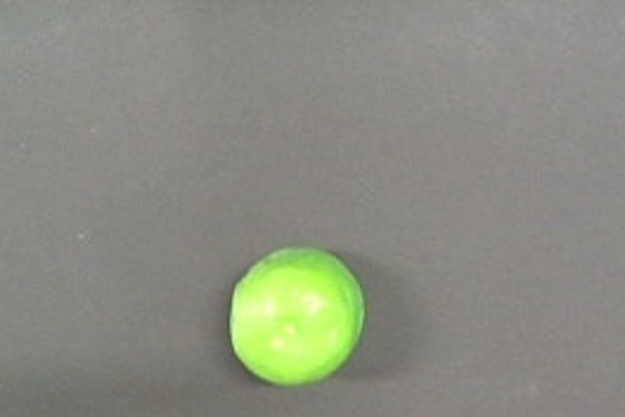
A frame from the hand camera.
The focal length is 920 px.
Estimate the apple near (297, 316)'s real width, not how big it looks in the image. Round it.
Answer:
The real width of the apple near (297, 316) is roughly 8 centimetres.
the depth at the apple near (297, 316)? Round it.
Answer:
Looking through the camera, the apple near (297, 316) is about 49 centimetres away.
